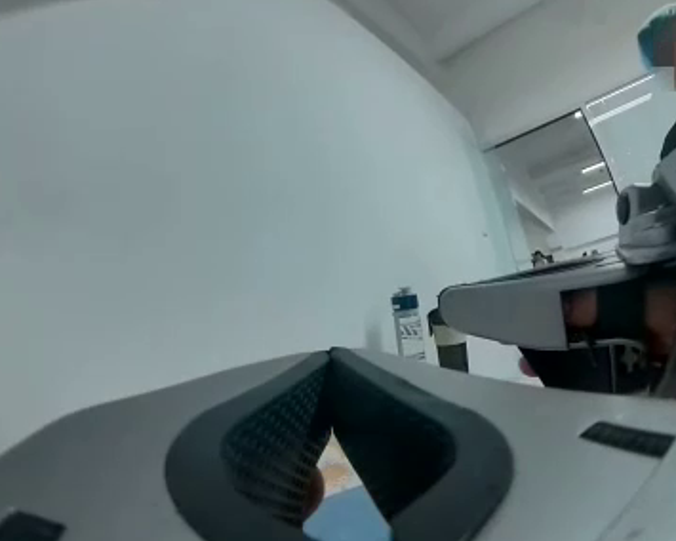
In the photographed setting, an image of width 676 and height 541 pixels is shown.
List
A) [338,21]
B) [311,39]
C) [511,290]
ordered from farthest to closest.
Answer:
1. [338,21]
2. [311,39]
3. [511,290]

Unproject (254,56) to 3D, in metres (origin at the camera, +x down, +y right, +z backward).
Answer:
(-0.563, -0.229, -0.607)

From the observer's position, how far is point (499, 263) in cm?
168.5

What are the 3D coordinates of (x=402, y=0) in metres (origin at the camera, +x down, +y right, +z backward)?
(-2.090, 0.543, -1.600)

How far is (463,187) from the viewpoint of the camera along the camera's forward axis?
150.8cm

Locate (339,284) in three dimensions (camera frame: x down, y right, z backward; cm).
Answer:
(3.5, 0.5, -70.2)

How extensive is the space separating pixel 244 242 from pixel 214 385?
0.485 meters

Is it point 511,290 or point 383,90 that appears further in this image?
point 383,90

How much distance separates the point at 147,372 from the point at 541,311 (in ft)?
1.594

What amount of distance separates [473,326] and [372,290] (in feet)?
2.089

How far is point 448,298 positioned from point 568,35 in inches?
122.09

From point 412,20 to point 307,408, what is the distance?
281.2cm

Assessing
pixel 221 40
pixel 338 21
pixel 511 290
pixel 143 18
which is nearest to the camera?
pixel 511 290

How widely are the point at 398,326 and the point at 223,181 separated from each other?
20.37 inches

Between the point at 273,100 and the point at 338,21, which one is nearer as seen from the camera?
the point at 273,100

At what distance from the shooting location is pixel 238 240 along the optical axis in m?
0.530

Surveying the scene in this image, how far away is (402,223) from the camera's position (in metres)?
0.959

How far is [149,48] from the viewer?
41.0 centimetres

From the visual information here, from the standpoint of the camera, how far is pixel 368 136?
0.920 m

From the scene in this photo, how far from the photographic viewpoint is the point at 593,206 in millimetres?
2881

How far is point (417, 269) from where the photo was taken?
97.4 cm

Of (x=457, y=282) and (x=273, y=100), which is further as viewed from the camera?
(x=457, y=282)

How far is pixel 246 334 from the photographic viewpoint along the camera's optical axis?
0.518m
